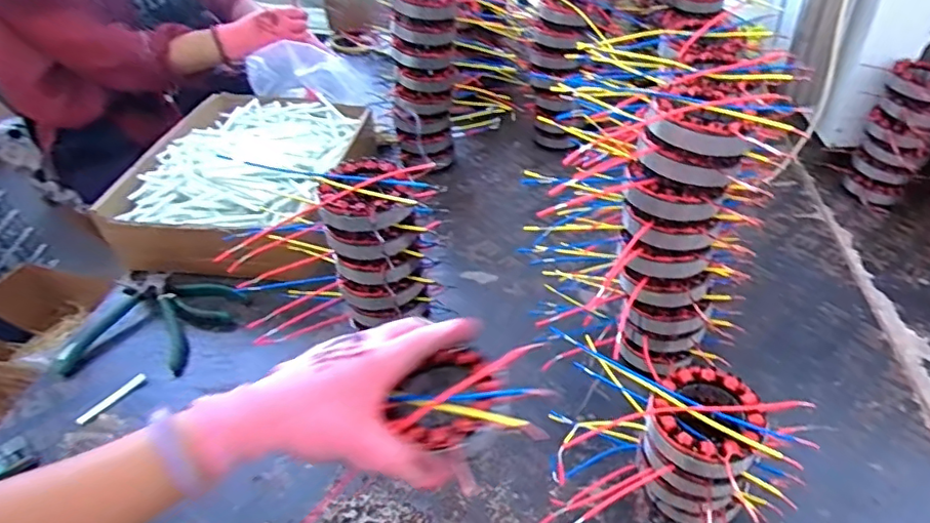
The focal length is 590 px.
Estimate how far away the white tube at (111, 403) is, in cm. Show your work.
Edge pixels: (76, 424), (146, 375)
Real span ~ 8.8 cm
Span in pixels = sqrt((146 - 76)**2 + (424 - 375)**2) = 85 px
Depth = focal length * real span / span in pixels = 590 * 8.8 / 85 = 61.1 cm
